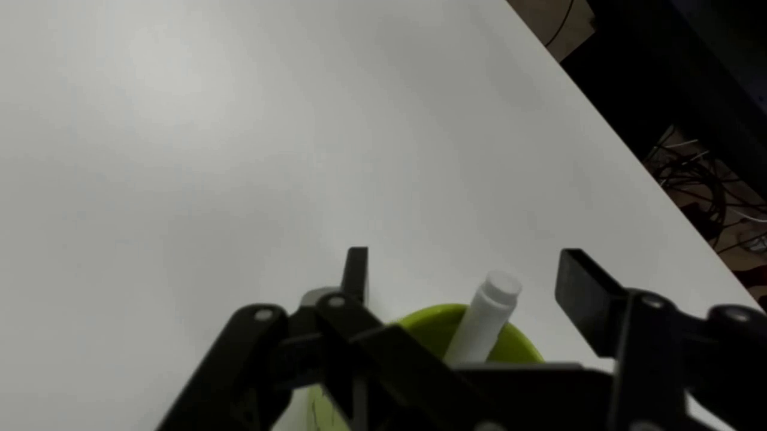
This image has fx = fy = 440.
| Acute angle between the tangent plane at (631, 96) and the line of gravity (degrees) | 24 |
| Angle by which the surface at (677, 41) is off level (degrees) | 86 |
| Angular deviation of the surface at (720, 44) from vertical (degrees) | 90 |
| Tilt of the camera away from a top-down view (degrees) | 28 |
